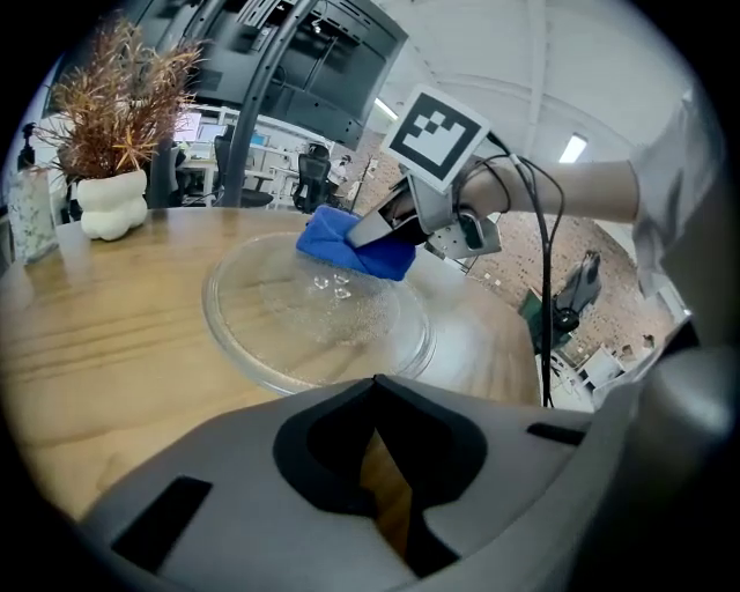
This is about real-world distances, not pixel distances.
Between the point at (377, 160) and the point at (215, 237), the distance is 15 ft.
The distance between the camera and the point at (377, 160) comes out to 12 ft.
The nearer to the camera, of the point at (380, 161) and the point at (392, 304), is the point at (392, 304).
